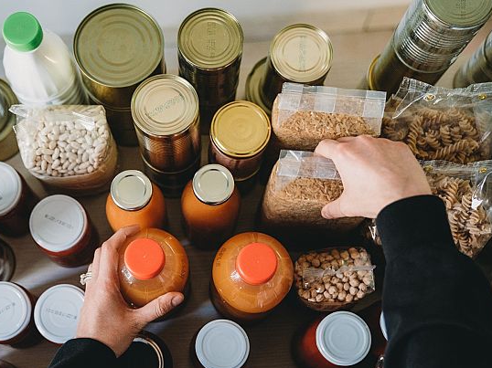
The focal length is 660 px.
depth of the stacked tin can at pixel <210, 58> (mm) ... 728
measured depth of the point at <172, 1> (mm) ... 875
the can with gold lid at pixel <166, 122> distance from viewpoint (mm) ... 698
the transparent plastic packaging at pixel <445, 120> camera depth (mm) ... 719
lens-to-plastic bag of white bean at pixel <67, 146> distance (mm) ... 730
